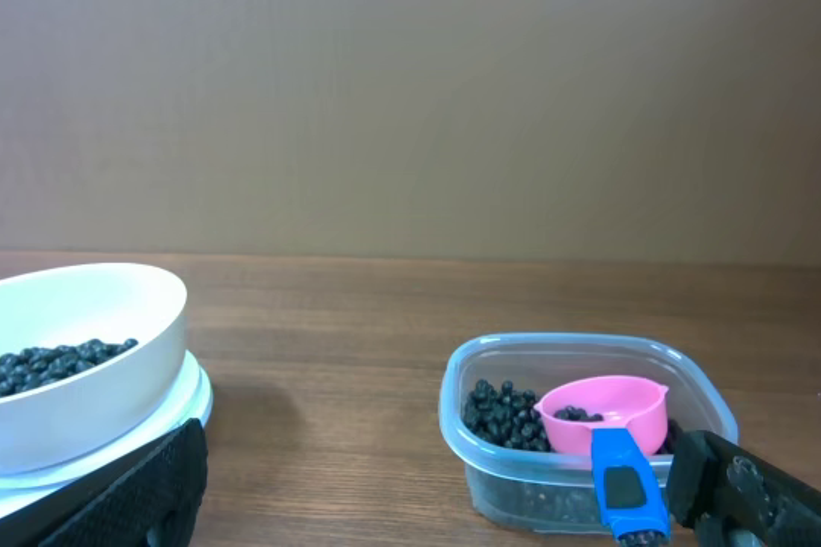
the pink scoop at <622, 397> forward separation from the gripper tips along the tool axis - 0.188 m.
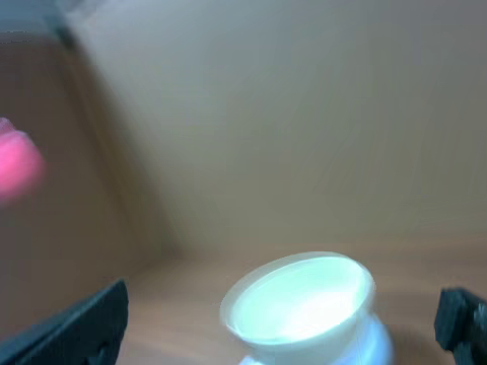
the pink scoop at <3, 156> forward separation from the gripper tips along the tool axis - 0.212 m.
